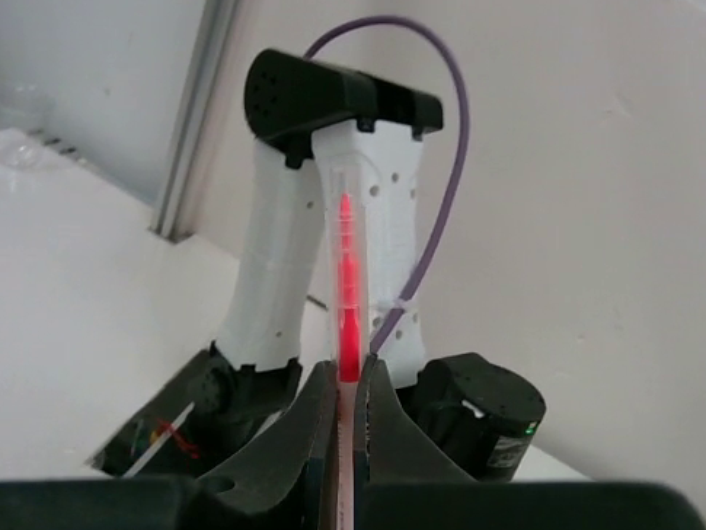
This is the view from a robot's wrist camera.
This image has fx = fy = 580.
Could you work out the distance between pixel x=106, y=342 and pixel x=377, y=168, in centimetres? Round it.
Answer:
44 centimetres.
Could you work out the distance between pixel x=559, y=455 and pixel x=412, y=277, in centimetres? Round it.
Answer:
58 centimetres.
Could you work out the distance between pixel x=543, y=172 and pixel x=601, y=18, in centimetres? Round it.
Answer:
17 centimetres.
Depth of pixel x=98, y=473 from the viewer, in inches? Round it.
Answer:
21 inches.
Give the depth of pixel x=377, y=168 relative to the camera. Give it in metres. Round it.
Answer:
0.37 metres.
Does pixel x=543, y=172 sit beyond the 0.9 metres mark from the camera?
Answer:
No.
